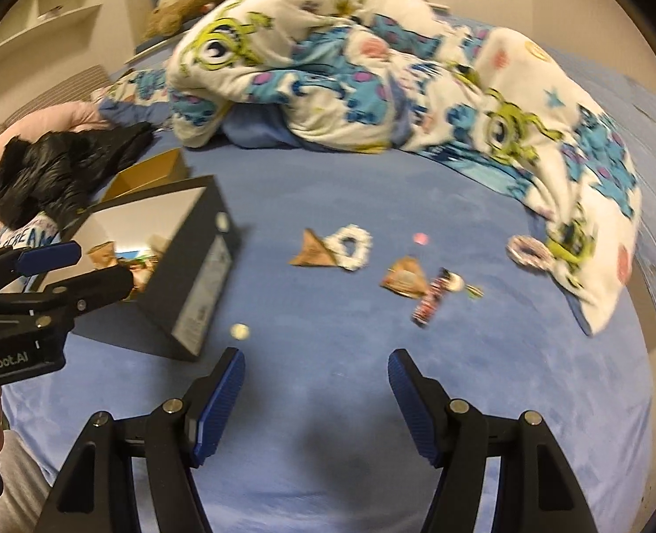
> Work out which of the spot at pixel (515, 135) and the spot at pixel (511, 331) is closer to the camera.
the spot at pixel (511, 331)
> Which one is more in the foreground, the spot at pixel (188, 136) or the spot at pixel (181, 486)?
It's the spot at pixel (181, 486).
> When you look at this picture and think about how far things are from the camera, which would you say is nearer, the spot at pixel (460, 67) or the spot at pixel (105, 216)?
Looks like the spot at pixel (105, 216).
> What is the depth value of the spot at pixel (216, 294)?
The spot at pixel (216, 294) sits about 32 centimetres away.
